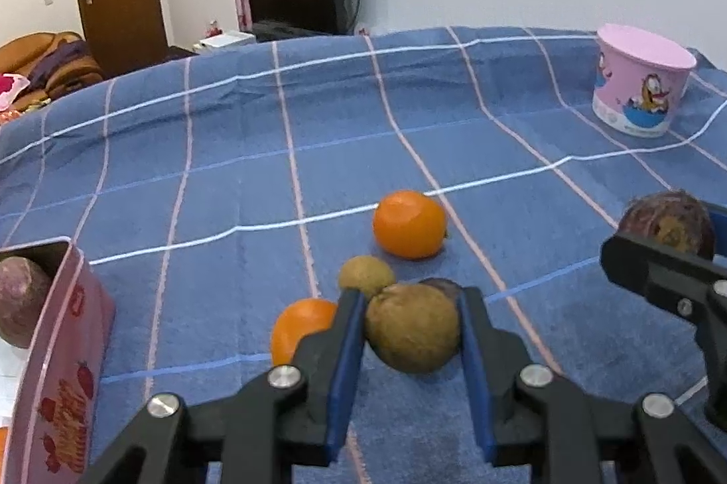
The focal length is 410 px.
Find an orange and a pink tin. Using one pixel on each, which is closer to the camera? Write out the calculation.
Orange: at (409, 225), depth ~ 20.5 cm
Pink tin: at (641, 75), depth ~ 30.3 cm
Compare the depths: 20.5 < 30.3
Answer: orange
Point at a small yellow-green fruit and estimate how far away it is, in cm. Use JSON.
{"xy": [369, 276], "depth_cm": 18.2}
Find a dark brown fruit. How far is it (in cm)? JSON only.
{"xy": [674, 219], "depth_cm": 12.1}
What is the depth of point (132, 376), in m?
0.146
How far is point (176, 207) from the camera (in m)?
0.253
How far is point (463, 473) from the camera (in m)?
0.123
